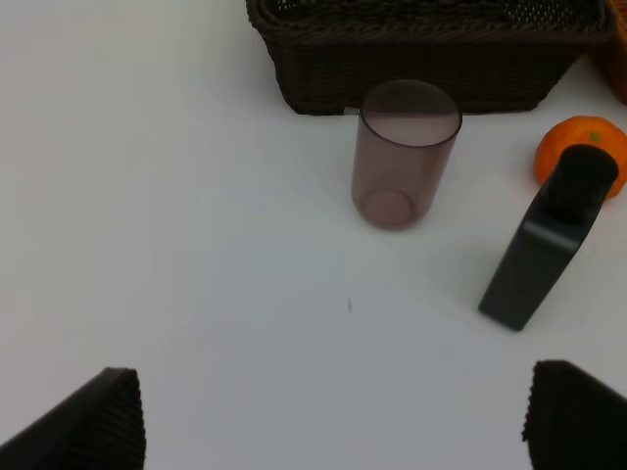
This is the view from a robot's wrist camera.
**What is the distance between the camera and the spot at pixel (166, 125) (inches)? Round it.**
20

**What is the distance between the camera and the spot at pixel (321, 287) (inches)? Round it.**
17

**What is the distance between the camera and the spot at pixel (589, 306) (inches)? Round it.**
17

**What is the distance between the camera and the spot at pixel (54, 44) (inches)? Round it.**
22

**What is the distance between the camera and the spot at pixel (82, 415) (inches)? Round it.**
4

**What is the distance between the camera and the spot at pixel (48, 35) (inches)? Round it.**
22

